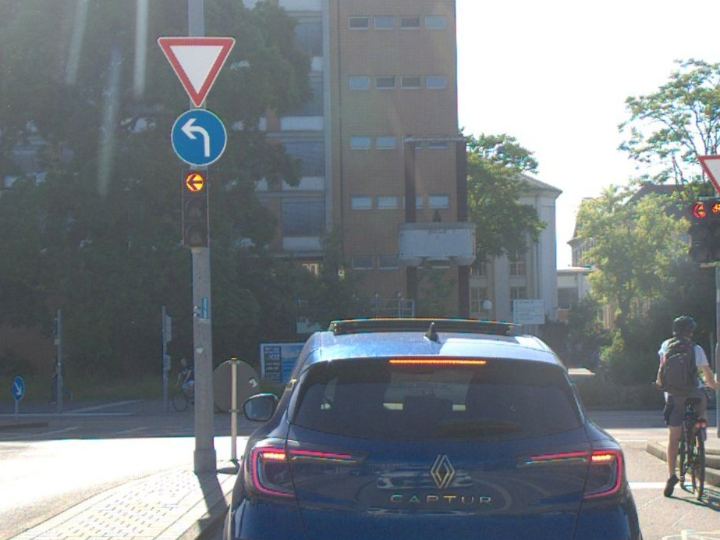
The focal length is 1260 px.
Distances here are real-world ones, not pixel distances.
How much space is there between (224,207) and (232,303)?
4110 mm

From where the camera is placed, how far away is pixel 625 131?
228 ft

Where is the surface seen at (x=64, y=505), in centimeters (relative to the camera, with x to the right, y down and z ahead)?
(-280, 213, 1204)

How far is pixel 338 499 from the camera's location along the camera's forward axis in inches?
191

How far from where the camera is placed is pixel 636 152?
71.0 metres

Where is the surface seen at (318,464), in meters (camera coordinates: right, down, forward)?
(-0.16, 0.72, 4.89)

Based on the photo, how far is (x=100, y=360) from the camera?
208ft

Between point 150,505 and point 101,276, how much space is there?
136 ft

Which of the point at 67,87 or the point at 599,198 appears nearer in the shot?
the point at 67,87

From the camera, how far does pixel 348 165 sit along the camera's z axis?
3150 inches

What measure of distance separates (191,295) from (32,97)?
1448cm

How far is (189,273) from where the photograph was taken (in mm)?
52835

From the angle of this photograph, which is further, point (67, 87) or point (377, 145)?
point (377, 145)

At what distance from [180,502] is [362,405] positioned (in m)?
6.30

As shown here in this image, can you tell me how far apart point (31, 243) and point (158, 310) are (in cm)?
588

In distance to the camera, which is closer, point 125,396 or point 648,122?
point 125,396

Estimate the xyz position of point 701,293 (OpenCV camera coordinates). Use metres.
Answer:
(10.60, 0.68, 38.63)

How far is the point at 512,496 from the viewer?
15.8 feet

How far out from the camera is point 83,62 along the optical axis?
170 ft

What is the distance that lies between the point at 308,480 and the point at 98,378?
5414 cm

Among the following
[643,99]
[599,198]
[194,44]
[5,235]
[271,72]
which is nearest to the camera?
[194,44]

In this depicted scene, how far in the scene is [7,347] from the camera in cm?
6677

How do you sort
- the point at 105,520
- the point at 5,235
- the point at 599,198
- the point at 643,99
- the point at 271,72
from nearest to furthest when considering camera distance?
1. the point at 105,520
2. the point at 5,235
3. the point at 271,72
4. the point at 643,99
5. the point at 599,198
